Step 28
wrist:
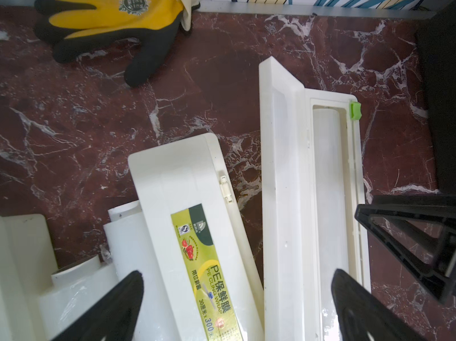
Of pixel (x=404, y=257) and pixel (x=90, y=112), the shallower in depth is pixel (x=404, y=257).
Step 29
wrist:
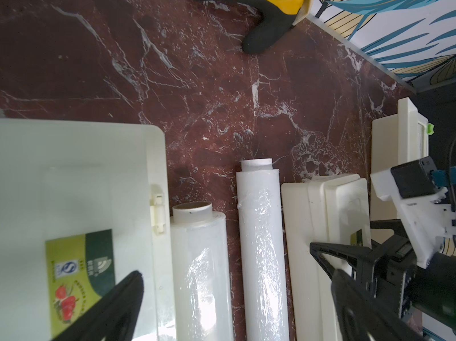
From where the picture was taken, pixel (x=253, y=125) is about 28 centimeters away.
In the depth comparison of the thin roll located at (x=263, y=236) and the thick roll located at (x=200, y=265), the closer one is the thick roll.
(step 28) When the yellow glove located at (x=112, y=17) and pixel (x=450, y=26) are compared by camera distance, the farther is pixel (x=450, y=26).
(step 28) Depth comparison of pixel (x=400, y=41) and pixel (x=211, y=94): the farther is pixel (x=400, y=41).
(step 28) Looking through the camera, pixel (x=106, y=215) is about 25 centimeters away.
